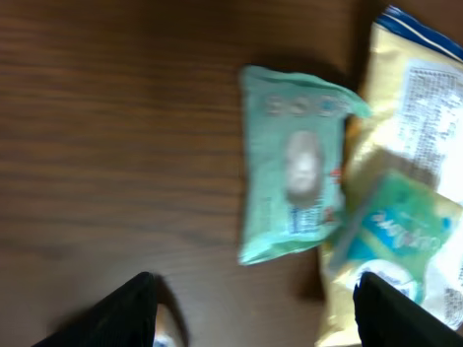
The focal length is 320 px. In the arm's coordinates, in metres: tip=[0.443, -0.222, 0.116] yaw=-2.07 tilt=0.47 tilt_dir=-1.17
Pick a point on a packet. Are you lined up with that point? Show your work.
Packet: at (297, 106)
Where the gripper would land: (196, 213)
Error right in the picture ≈ 0.054 m
Error up in the picture ≈ 0.067 m
Picture right, in the arm's axes = (cos(yaw), sin(yaw)) = (cos(-2.07), sin(-2.07)) = (-0.479, -0.878)
Picture up, in the arm's axes = (-sin(yaw), cos(yaw)) = (0.878, -0.479)
Move = error right × picture right + error up × picture up = 0.054 × (-0.479, -0.878) + 0.067 × (0.878, -0.479) = (0.033, -0.080) m
Target = tip + move = (0.443, -0.222) + (0.033, -0.080) = (0.476, -0.302) m
Distance to move = √(0.033² + (-0.080)²) = 0.087 m
Lined up (within 0.02 m)? 0.087 ≥ 0.02, so no
